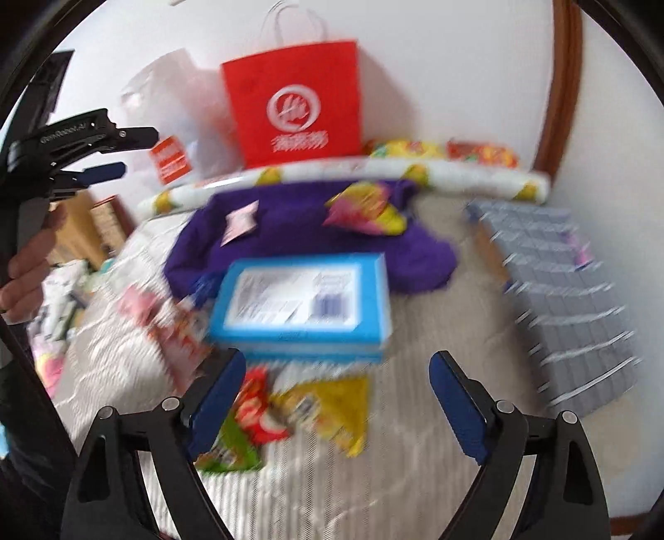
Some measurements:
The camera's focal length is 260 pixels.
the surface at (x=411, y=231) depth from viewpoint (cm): 30.4
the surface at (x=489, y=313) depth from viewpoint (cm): 25.8
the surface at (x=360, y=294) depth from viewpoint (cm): 21.6
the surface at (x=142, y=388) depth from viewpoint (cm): 22.0
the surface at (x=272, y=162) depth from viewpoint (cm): 43.8
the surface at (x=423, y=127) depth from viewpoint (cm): 46.0
